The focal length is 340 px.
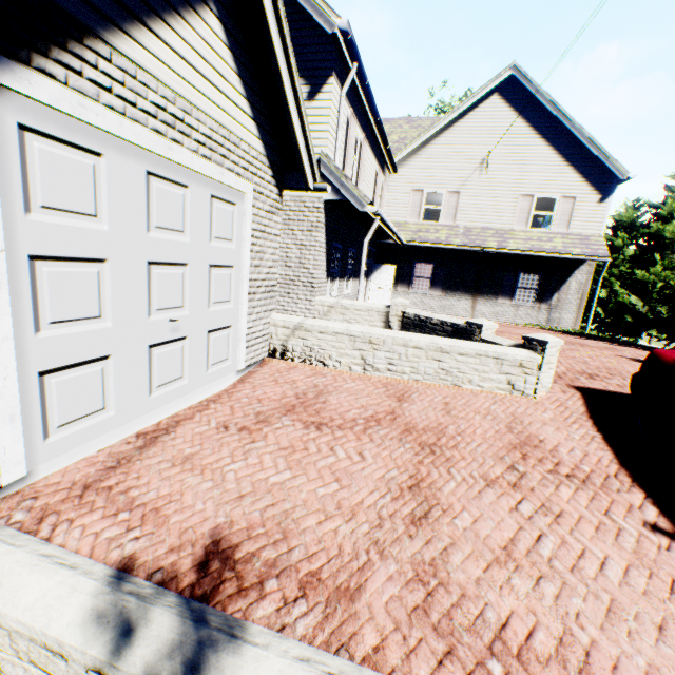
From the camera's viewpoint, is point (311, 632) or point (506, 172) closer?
point (311, 632)

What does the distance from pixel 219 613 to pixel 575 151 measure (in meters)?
19.9

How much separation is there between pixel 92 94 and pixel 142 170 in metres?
0.70

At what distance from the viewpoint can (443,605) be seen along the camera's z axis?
250cm

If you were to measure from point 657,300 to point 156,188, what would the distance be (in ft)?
80.2

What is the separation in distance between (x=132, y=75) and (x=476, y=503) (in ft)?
17.1

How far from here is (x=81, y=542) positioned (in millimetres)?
2518

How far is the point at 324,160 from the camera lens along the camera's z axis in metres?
8.05

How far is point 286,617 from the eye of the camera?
7.69 ft

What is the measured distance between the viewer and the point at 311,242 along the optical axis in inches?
341

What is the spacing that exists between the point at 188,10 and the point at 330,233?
6.06m

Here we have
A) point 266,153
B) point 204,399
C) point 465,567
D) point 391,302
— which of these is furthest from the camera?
point 391,302

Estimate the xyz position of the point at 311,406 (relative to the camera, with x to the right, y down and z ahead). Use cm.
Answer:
(-39, 105, 513)

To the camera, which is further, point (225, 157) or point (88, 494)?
point (225, 157)

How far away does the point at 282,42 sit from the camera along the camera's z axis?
445 centimetres

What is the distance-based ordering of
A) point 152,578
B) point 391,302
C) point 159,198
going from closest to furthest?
1. point 152,578
2. point 159,198
3. point 391,302

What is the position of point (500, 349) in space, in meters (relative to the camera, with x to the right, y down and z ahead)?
(2.70, 0.20, 5.59)

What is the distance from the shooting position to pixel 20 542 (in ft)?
6.40

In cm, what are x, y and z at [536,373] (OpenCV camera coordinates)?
(323, 59, 548)

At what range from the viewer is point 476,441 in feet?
14.4

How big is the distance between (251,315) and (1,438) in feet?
12.0

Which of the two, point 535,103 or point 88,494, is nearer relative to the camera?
point 88,494

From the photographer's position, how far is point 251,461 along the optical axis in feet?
12.7
